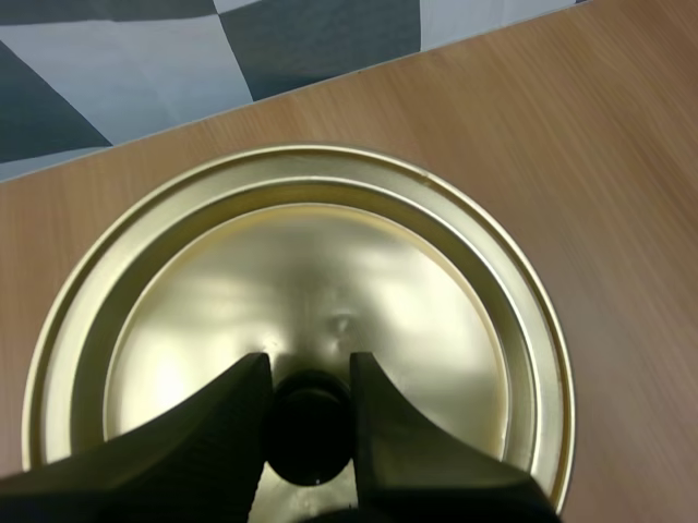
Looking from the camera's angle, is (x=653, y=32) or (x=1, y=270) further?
(x=653, y=32)

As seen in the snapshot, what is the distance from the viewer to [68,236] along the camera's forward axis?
32.6 centimetres

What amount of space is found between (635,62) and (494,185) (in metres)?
0.182

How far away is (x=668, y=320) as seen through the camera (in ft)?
0.952

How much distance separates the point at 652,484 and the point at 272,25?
403mm

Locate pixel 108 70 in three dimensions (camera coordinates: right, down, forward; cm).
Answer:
(-19.3, -14.8, 32.6)

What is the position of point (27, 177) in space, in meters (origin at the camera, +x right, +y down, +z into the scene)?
(-0.269, -0.069, 0.344)

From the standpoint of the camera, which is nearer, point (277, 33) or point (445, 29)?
point (277, 33)

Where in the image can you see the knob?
[311,437]

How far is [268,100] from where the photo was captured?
0.365 m

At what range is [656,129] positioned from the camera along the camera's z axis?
1.123 feet

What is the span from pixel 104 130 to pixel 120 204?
9.8 centimetres

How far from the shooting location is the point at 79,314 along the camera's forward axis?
0.458 feet

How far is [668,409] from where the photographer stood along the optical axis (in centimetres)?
27.1

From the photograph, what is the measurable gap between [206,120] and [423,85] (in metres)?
0.188

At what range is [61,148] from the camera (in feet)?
1.290

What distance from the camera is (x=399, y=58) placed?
375 mm

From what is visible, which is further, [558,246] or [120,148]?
[120,148]
